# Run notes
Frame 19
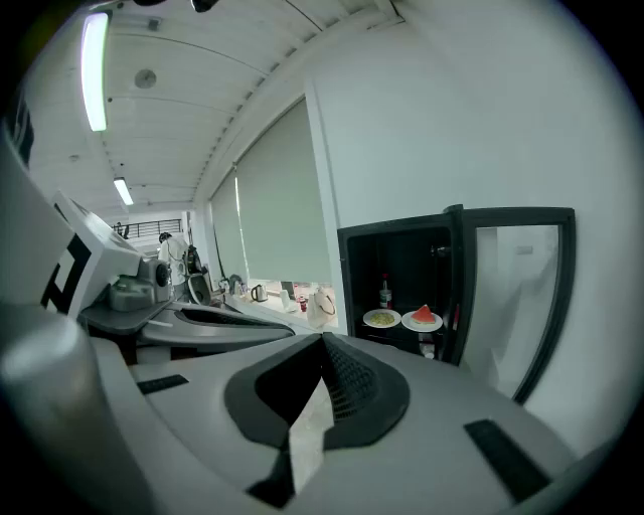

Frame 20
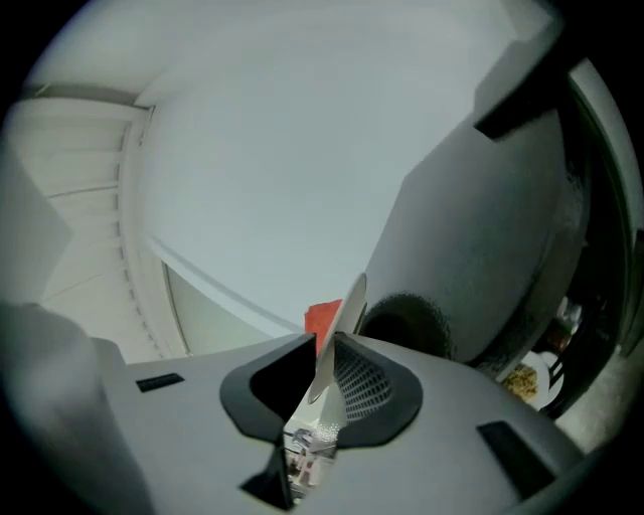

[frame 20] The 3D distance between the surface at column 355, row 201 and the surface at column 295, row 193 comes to 0.16 m.
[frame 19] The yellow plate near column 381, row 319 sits 0.55 m from the camera.
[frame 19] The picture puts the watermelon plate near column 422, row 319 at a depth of 0.47 m.
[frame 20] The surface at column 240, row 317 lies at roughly 0.59 m from the camera.
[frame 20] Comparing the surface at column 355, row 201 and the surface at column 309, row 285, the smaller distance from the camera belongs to the surface at column 355, row 201.
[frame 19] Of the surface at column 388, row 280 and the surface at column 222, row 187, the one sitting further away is the surface at column 222, row 187.
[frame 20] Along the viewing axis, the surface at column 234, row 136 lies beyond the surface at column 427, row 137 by 0.11 m.
